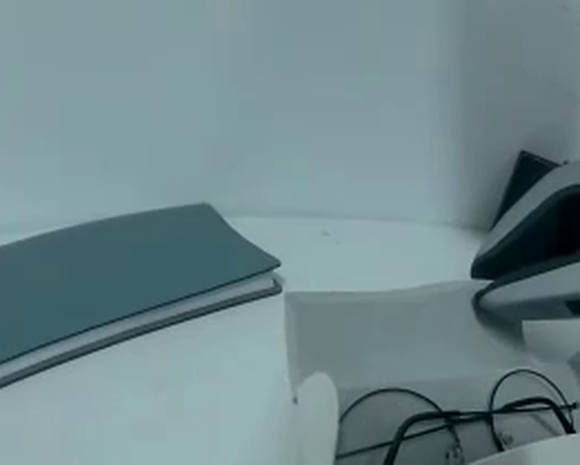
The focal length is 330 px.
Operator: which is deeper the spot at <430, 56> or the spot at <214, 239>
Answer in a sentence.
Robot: For the spot at <430, 56> versus the spot at <214, 239>, the deeper object is the spot at <430, 56>.
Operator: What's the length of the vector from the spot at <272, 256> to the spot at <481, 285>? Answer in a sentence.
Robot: The straight-line distance between the spot at <272, 256> and the spot at <481, 285> is 14.2 centimetres.
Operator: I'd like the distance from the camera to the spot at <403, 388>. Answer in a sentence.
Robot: The camera sees the spot at <403, 388> at a depth of 14.6 centimetres.
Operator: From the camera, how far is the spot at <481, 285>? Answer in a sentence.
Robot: The distance from the camera to the spot at <481, 285> is 18.0 centimetres.
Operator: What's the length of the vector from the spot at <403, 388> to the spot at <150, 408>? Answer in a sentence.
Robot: The 3D distance between the spot at <403, 388> and the spot at <150, 408> comes to 12.1 centimetres.
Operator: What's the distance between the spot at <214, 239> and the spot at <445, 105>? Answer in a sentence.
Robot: Between the spot at <214, 239> and the spot at <445, 105>, the distance is 28.3 centimetres.
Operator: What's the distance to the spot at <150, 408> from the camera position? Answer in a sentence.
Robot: The picture puts the spot at <150, 408> at a depth of 14.3 centimetres.
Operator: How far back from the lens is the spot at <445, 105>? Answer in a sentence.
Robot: The camera sees the spot at <445, 105> at a depth of 36.3 centimetres.
